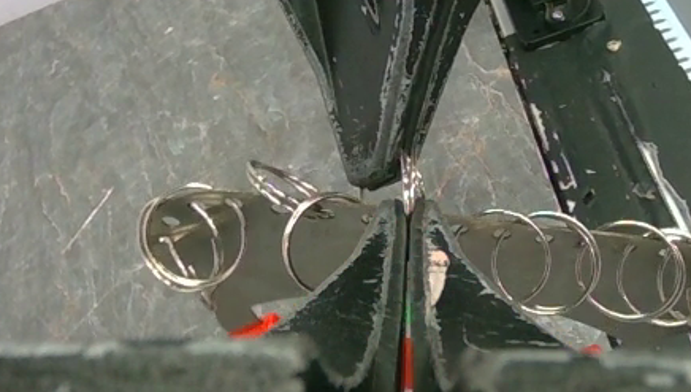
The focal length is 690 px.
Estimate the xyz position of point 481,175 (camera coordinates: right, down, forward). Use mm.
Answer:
(99, -15, 491)

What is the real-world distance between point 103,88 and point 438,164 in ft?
1.32

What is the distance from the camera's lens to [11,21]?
2.947 ft

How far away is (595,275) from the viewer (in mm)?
150

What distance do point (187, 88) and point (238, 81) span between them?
5.7 centimetres

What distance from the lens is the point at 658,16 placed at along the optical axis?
49.7 centimetres

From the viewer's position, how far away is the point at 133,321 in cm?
55.0

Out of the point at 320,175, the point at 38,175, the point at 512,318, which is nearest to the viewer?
the point at 512,318

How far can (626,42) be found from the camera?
495mm

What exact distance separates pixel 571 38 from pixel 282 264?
430 mm

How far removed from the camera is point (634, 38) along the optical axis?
0.49 metres

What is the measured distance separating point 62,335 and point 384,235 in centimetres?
51.7

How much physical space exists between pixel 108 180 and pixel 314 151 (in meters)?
0.21

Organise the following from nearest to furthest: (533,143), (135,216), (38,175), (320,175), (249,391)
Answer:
1. (249,391)
2. (533,143)
3. (320,175)
4. (135,216)
5. (38,175)

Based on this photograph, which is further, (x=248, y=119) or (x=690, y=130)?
(x=248, y=119)

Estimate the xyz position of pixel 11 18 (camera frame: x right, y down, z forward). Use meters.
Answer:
(-0.441, -0.238, 0.940)

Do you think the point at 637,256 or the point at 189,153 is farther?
the point at 189,153

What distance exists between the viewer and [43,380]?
0.04 metres

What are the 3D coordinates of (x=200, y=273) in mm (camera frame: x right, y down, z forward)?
(-33, 18, 166)

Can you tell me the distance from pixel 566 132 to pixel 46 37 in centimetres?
64.8

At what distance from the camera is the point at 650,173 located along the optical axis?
1.424 feet

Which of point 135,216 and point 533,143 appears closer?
point 533,143

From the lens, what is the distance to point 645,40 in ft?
1.60
